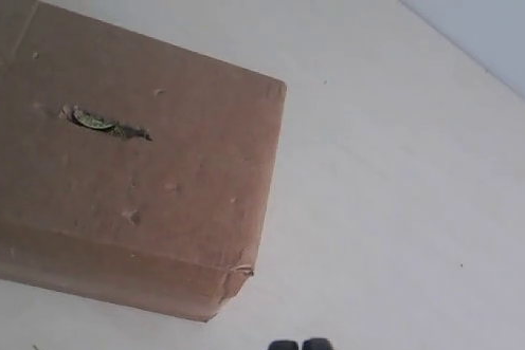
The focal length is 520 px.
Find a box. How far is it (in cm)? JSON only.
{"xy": [115, 148], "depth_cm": 27.7}
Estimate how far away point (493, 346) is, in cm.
42.6
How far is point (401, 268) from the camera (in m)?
0.430
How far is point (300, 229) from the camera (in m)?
0.416
